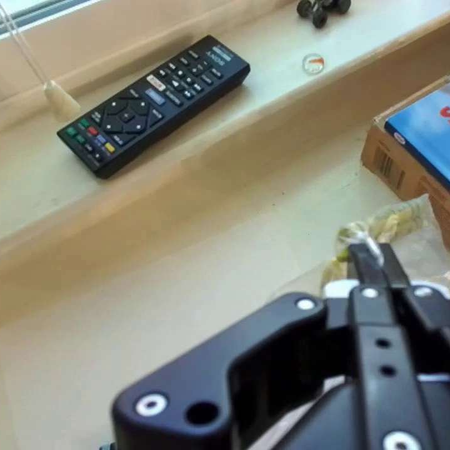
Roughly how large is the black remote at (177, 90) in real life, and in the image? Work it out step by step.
Actual span ≈ 13.0 cm
Edges: (78, 157), (234, 53)
Span in pixels = √((234 - 78)² + (157 - 53)²) = 187 px
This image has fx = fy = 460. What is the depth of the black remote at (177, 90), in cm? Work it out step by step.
Distance = focal length × actual span / span in pixels = 460 × 13.0 / 187 = 32.0 cm
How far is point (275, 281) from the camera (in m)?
0.34
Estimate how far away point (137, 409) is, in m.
0.08
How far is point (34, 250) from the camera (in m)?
0.36
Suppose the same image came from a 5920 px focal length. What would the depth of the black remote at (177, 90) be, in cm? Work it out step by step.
Distance = focal length × actual span / span in pixels = 5920 × 13.0 / 187 = 411.6 cm
